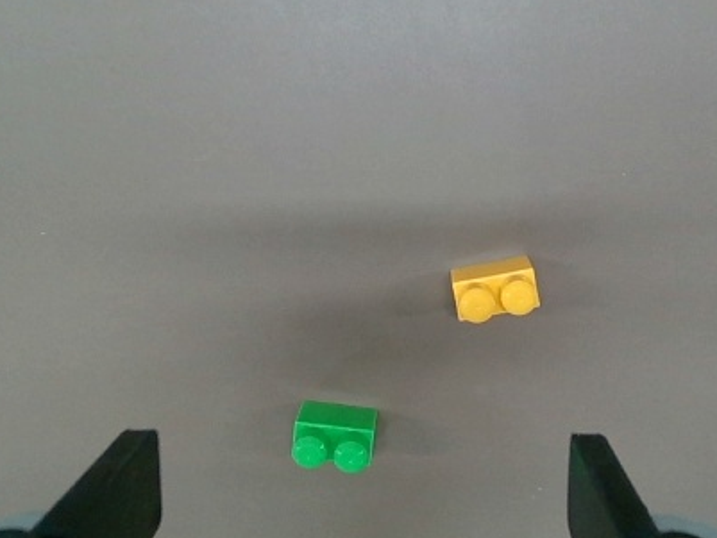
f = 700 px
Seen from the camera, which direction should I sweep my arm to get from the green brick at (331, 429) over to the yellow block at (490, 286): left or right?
right
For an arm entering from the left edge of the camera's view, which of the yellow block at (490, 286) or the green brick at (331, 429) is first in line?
the green brick
